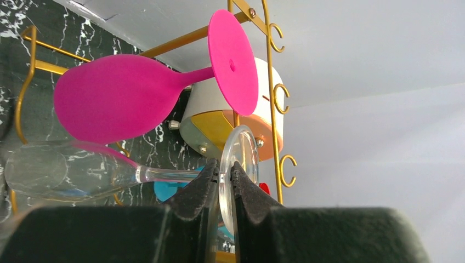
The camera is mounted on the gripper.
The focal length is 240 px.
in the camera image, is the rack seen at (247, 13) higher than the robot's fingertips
Yes.
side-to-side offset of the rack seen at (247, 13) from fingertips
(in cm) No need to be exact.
To line the gripper up with the rack seen at (247, 13), it needs to move 2 cm right.
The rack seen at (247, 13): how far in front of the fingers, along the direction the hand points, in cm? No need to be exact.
The gripper's remaining advance to be level with the rack seen at (247, 13) is 14 cm.
